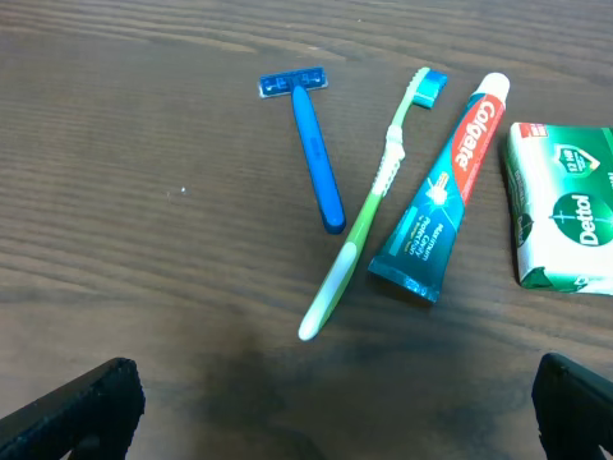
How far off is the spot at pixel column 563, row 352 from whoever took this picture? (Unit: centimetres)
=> 17.6 cm
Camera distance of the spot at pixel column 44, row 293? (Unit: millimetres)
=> 201 mm
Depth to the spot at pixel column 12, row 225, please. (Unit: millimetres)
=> 220 mm
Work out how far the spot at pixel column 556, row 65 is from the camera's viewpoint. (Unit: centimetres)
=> 26.6 cm
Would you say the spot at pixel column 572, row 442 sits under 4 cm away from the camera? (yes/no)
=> No
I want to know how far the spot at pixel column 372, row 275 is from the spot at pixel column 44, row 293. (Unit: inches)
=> 6.1 in
